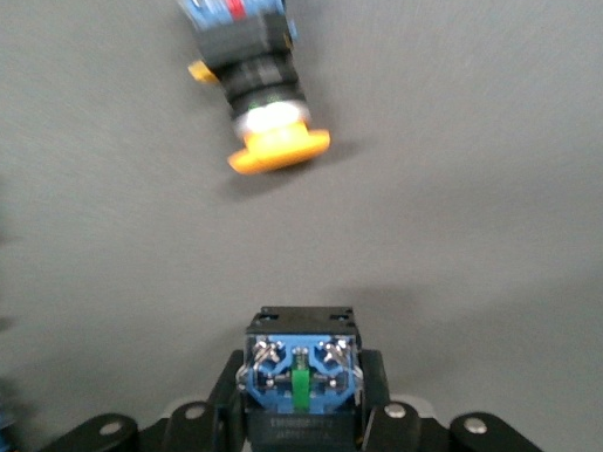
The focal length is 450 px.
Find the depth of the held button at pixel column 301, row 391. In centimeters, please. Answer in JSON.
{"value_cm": 13.2}
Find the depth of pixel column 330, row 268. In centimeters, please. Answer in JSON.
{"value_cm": 19.7}
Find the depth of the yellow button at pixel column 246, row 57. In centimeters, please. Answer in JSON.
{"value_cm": 16.2}
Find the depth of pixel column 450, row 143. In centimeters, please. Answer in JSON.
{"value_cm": 18.8}
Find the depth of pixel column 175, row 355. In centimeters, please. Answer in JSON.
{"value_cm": 20.4}
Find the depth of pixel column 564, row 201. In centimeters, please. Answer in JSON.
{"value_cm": 19.0}
